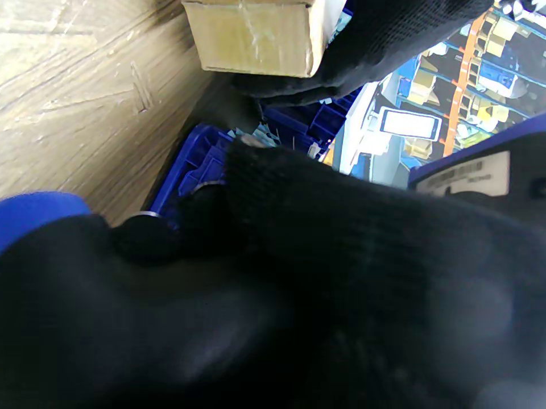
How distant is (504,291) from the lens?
67mm

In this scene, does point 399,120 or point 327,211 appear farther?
point 399,120

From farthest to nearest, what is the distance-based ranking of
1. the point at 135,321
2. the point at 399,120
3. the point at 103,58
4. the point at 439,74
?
the point at 439,74 → the point at 399,120 → the point at 103,58 → the point at 135,321

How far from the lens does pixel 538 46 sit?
3.141ft

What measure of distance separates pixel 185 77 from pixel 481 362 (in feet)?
0.917

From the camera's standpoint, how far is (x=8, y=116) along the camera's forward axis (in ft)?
0.463

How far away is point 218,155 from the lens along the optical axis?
310mm

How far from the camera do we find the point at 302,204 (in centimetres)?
7.6

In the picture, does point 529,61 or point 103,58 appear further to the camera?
point 529,61

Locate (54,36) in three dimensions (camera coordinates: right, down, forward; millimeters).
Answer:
(-103, -79, 140)

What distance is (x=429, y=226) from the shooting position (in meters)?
0.067

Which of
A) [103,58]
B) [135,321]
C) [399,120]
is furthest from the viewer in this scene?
[399,120]

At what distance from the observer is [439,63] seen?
0.878 m

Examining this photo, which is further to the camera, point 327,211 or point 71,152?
point 71,152

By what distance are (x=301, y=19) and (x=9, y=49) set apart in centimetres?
13.5

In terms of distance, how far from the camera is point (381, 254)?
67 mm

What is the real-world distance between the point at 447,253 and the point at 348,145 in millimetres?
678

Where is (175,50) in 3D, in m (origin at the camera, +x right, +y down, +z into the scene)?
(-0.075, -0.118, 0.234)

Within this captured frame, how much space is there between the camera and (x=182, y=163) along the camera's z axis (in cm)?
31.6

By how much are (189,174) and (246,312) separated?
0.262 m

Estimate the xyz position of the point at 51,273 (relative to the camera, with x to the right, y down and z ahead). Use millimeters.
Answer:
(-43, 13, 59)

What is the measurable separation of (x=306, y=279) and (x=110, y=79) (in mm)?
186

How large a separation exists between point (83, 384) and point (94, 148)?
0.642 feet
